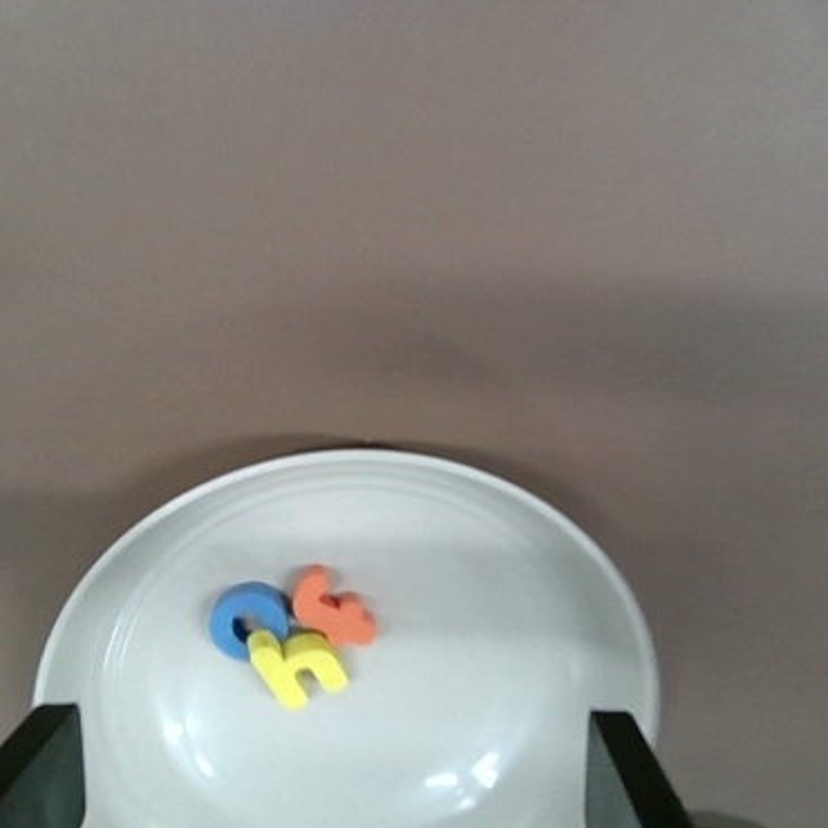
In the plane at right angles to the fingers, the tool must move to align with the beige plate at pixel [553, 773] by 0.07 m right and 0.08 m down.
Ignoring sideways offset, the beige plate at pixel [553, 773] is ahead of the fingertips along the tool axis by 0.13 m.
